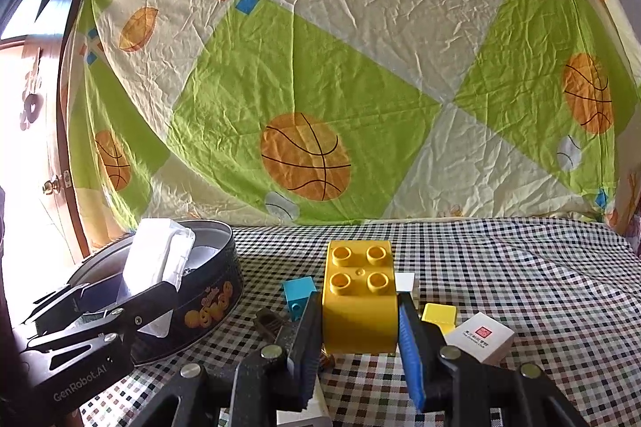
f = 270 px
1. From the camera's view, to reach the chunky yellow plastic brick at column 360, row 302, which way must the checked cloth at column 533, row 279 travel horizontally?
Left.
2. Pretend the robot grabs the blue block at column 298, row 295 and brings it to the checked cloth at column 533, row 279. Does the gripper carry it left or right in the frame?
Right.
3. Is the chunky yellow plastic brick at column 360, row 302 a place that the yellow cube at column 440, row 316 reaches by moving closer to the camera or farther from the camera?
Closer.
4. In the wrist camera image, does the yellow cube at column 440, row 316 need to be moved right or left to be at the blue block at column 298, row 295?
Left.
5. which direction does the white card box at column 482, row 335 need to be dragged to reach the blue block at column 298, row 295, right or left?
Left.
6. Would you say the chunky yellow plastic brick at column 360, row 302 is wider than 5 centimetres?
Nope.
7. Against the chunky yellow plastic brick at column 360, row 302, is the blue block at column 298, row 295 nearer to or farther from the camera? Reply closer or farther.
Farther.
